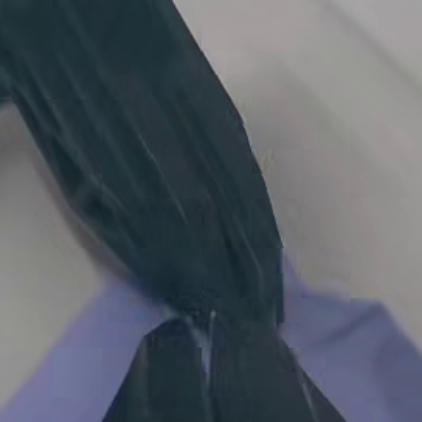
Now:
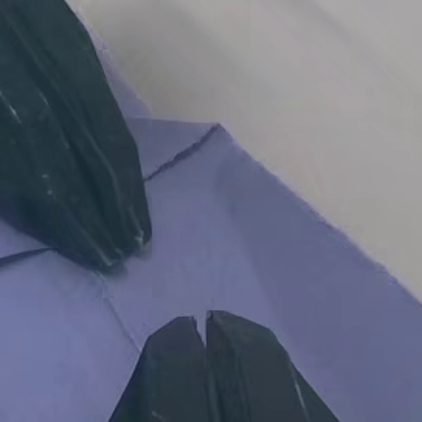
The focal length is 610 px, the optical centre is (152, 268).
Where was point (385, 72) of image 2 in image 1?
out of view
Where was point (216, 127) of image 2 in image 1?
[378, 308]
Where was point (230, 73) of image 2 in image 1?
[384, 227]
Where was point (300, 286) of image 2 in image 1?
out of view
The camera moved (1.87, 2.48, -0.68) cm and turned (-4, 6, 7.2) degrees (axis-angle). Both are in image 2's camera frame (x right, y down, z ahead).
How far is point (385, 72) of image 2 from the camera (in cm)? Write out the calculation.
Match in image 1: out of view, so can't triangulate
Depth by eye ~ 17.0 cm
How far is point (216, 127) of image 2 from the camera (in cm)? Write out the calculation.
Match in image 1: (378, 308)
Lens distortion: small
Corrected for the turn = (378, 308) rotated by (4, -6, -7.2) degrees = (308, 241)
Disparity in y = 241 - 127 = 114 px
Pixels from centre = 241 - 268 = -27 px
Depth = (focal length * move down - pixels from centre * move ahead) / disparity = (610 * 2.48 - (-27) * (-0.68)) / 114 = (1512.8 - 18.36) / 114 = 1494.44 / 114 = 13.1 cm
